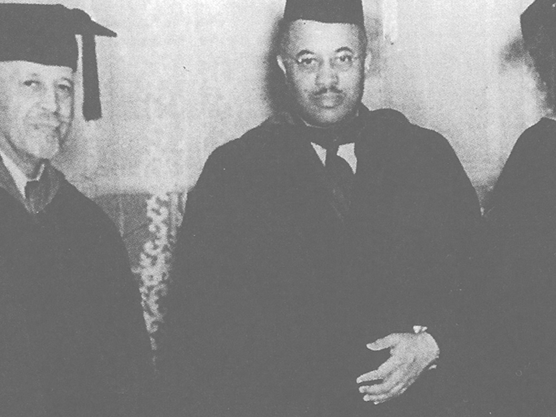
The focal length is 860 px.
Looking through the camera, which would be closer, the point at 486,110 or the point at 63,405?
the point at 63,405

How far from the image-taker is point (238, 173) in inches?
80.7

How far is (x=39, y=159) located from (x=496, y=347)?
1149 mm

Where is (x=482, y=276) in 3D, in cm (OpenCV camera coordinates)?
(49, 16, 207)

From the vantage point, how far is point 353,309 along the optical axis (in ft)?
6.36

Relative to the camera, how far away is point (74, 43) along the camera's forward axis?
200 centimetres

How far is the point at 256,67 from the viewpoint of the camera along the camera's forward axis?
2.38 metres

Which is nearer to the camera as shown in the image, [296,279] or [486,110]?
[296,279]

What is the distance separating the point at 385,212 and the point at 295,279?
0.86 feet

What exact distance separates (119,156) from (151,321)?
0.45 metres

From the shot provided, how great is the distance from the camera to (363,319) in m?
1.94

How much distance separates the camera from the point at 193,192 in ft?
7.16

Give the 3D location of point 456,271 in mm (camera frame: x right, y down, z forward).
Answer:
(418, 148, 2021)

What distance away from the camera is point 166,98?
2.33m

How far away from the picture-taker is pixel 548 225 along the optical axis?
2.06 m

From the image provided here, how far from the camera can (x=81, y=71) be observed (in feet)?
6.95

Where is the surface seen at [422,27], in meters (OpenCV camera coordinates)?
(0.41, -0.51, 2.45)

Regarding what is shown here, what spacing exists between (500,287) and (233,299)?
64 centimetres

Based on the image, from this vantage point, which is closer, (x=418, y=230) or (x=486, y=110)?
(x=418, y=230)

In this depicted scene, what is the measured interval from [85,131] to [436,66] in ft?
3.28

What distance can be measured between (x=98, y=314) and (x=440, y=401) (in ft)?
2.61
